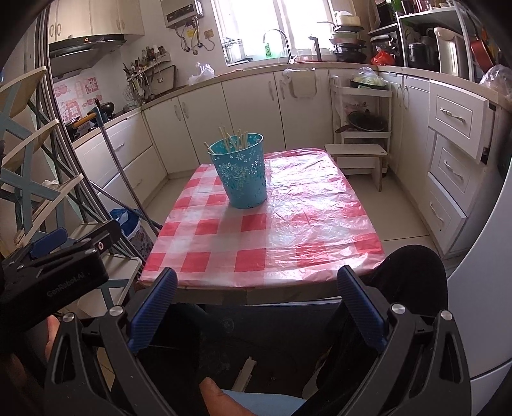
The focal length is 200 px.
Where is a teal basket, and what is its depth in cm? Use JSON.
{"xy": [240, 169], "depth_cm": 42.1}
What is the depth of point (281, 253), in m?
0.365
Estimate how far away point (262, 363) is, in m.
0.520
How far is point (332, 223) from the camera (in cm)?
39.7
